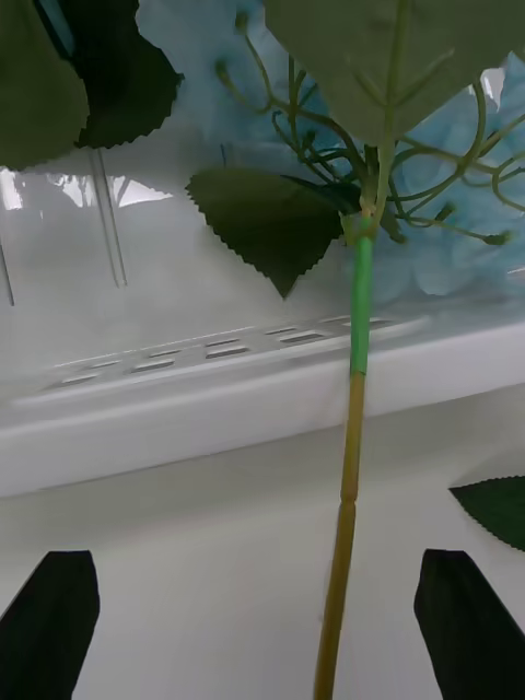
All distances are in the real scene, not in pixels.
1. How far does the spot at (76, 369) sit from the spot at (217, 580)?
128 mm
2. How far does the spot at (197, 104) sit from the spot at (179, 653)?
275 mm
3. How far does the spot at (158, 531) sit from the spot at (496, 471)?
183 mm
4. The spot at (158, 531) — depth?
215 mm
